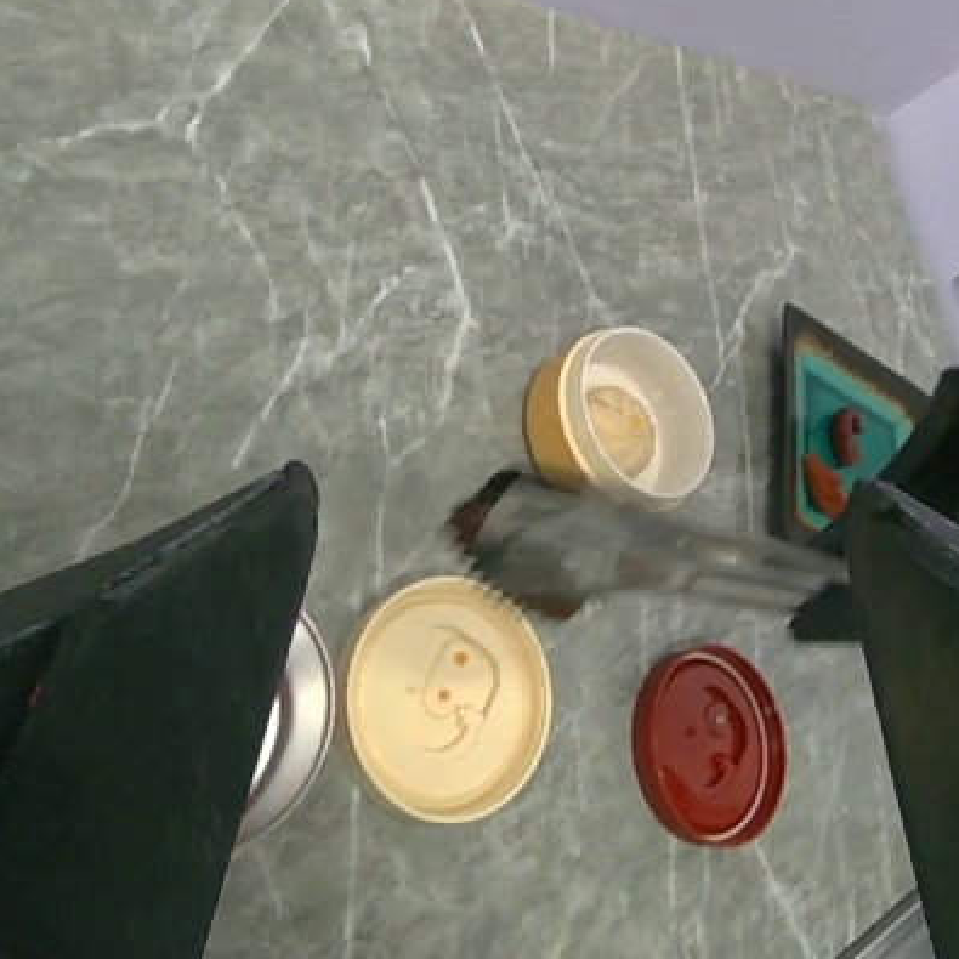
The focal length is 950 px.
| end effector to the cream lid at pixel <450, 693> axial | 10.2 centimeters |
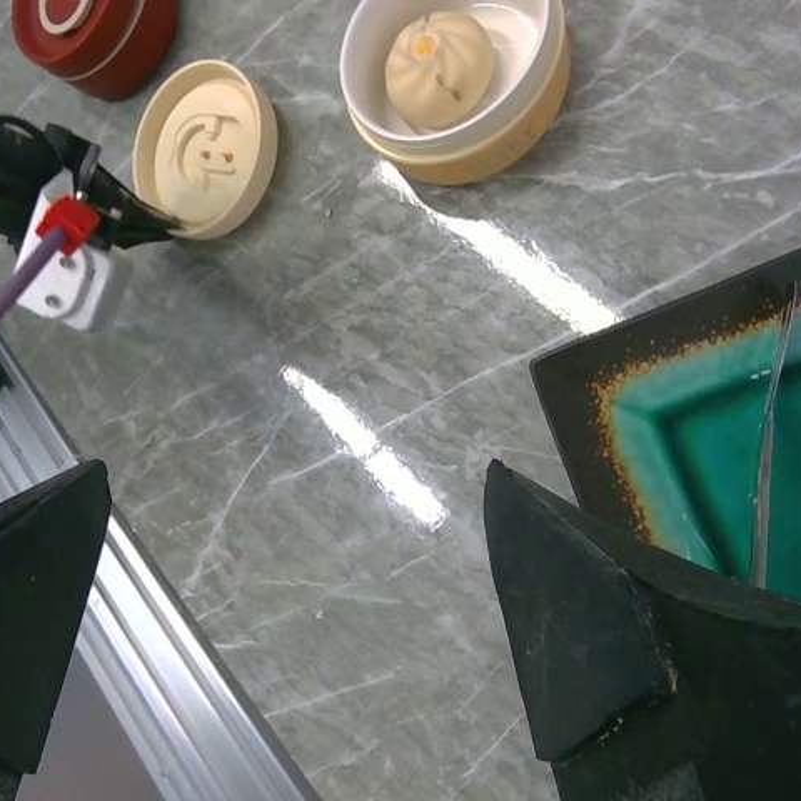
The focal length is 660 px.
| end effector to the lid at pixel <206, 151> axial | 34.6 centimeters |
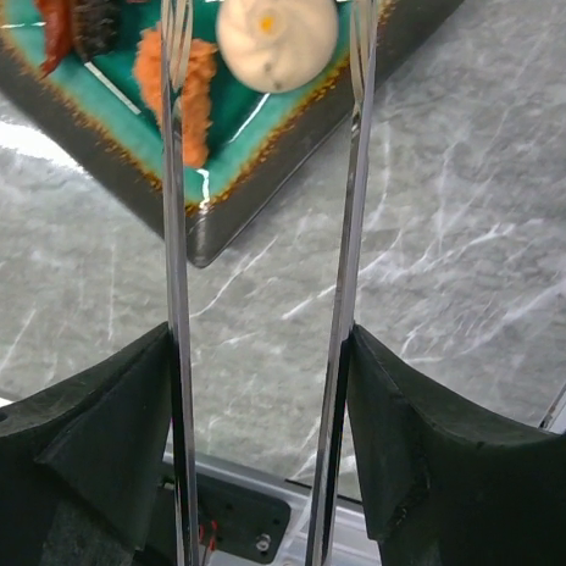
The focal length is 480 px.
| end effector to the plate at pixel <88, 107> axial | 16.6 centimeters |
